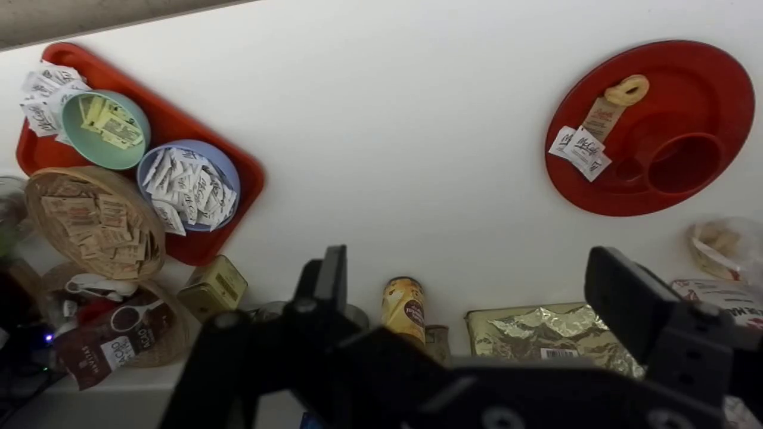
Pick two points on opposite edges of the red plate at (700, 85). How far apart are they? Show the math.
Real size: about 21.9 cm
Edge pixels: (611, 58), (688, 197)
Size in the image = sqrt((688 - 611)^2 + (197 - 58)^2) = 159 px
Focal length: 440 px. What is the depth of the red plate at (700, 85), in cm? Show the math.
Distance = focal length * real size / size in the image = 440 * 21.9 / 159 = 60.6 cm
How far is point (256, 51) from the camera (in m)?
0.607
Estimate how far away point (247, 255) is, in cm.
83.7
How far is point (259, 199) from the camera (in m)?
0.758
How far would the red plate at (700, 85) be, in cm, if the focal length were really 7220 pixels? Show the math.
Distance = focal length * real size / size in the image = 7220 * 21.9 / 159 = 994.5 cm
